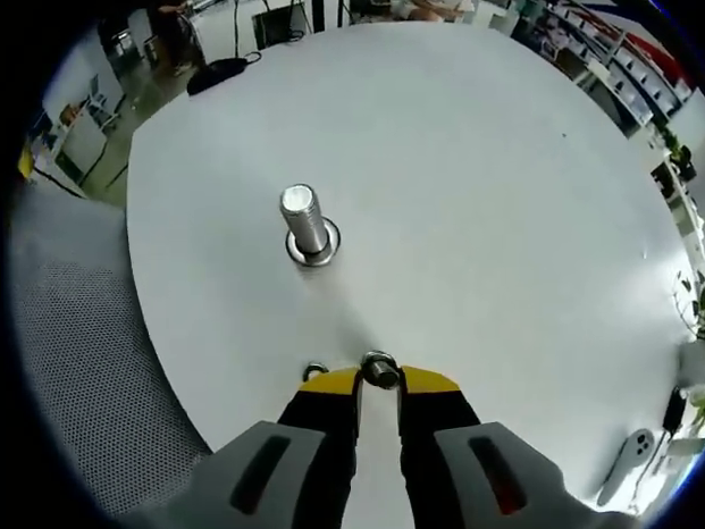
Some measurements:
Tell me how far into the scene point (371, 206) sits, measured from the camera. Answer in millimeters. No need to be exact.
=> 185
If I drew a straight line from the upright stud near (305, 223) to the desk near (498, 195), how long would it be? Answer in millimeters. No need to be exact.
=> 182
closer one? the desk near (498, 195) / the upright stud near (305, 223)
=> upright stud
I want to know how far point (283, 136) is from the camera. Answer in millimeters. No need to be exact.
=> 213
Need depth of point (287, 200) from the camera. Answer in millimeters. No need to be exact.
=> 110
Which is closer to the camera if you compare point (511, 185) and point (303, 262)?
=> point (303, 262)
